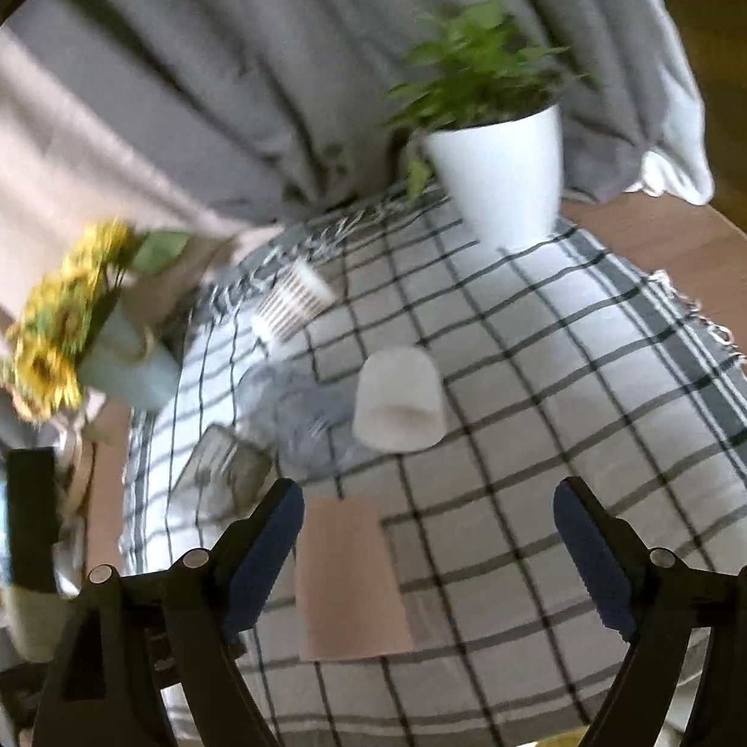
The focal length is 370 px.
**Question:** Seen through the back of a slide of this image, which side holds the checked cloth @ (575,363), left or right?
**Answer:** left

**Question:** Suppose a robot drags the checked cloth @ (575,363) a little to the left. Relative to the image, is that away from the centre or toward the centre?
**Answer:** toward the centre

